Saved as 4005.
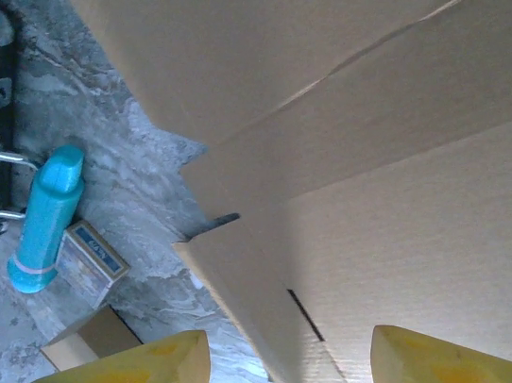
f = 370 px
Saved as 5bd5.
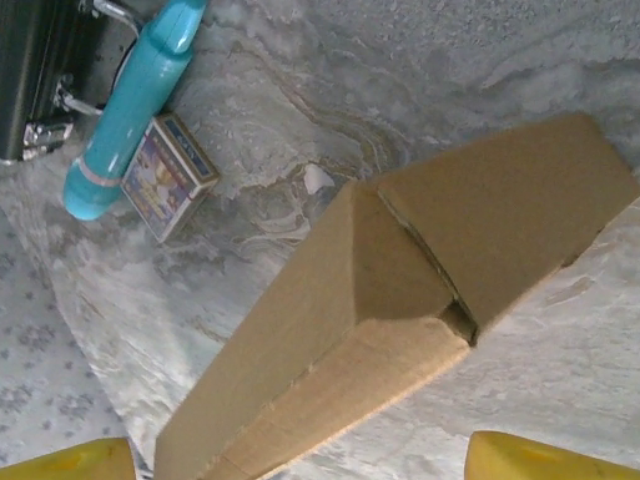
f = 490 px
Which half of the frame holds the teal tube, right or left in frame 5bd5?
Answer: Left
